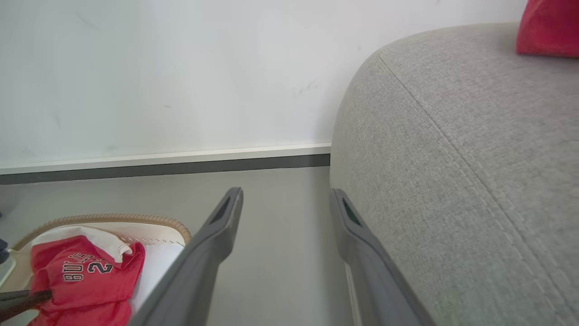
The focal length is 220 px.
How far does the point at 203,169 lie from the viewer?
1.945 feet

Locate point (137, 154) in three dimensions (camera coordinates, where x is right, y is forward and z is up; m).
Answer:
(-0.387, 0.560, 0.068)

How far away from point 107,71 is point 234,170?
33.2 centimetres

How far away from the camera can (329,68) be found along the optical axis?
0.413 metres

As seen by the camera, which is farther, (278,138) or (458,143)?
(278,138)

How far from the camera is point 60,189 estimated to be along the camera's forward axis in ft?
1.870

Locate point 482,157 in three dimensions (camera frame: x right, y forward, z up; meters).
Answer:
(0.108, 0.117, 0.013)

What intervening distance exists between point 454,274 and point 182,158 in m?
0.583

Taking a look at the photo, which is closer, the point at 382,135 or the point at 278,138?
the point at 382,135

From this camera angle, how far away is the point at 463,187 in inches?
4.57

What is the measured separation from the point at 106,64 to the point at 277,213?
0.446 metres

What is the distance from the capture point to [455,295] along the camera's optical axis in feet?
0.330

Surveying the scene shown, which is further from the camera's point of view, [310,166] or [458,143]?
[310,166]

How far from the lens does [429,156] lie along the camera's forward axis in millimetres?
140

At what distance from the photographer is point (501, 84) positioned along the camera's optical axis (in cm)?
13.8

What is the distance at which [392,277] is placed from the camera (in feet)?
0.202

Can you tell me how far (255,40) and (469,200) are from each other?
0.398 m

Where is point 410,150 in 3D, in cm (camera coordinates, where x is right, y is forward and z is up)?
(8.7, 15.4, 2.1)

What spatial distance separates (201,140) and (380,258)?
0.539 metres

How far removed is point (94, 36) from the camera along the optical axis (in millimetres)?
366

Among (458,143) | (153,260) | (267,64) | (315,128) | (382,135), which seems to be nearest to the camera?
(458,143)

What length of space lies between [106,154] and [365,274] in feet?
2.326

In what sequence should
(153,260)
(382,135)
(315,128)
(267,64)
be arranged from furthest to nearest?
(315,128)
(267,64)
(153,260)
(382,135)
